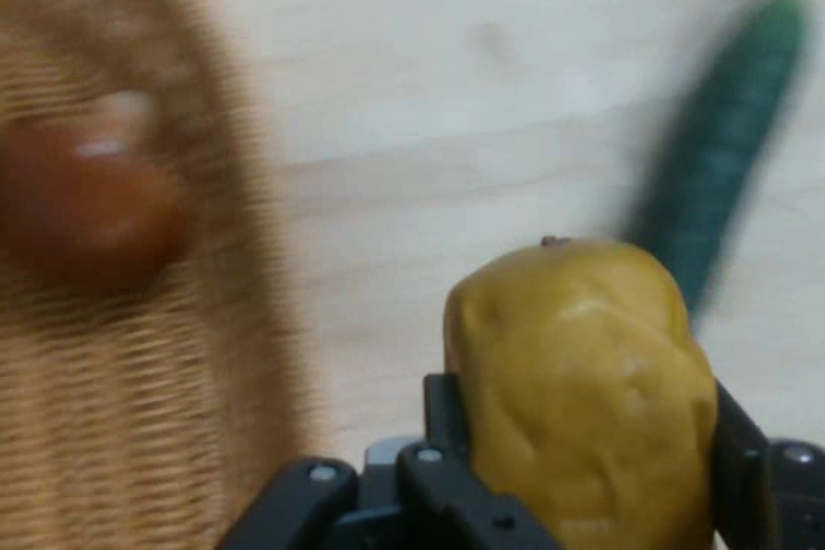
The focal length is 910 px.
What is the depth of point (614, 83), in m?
0.391
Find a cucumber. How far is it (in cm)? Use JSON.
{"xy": [723, 149], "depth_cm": 35.1}
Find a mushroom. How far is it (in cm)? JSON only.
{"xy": [85, 199], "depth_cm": 32.0}
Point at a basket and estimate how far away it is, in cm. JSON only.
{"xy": [104, 452], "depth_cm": 34.4}
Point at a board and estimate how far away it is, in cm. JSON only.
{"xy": [435, 62], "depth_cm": 39.0}
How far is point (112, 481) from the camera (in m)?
0.342
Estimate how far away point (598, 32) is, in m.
0.395
